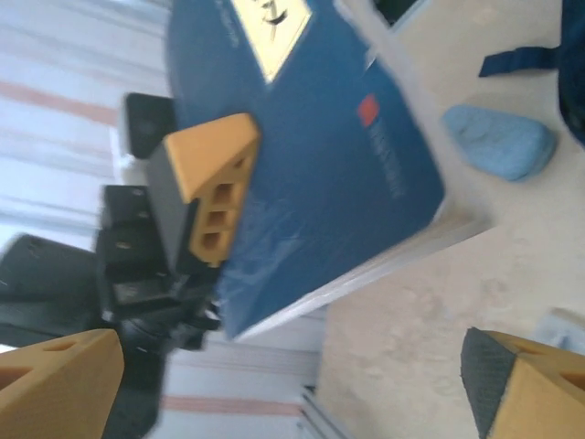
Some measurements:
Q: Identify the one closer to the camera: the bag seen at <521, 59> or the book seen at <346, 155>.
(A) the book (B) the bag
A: (A) the book
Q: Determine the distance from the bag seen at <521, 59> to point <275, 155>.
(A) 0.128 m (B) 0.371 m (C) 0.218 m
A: (B) 0.371 m
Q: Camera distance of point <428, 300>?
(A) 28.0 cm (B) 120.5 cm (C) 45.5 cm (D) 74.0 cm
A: (C) 45.5 cm
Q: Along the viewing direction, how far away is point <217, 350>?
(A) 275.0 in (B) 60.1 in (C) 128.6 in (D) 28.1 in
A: (D) 28.1 in
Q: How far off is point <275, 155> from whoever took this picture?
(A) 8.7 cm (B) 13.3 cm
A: (B) 13.3 cm
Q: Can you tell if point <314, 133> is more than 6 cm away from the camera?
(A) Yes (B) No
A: (A) Yes
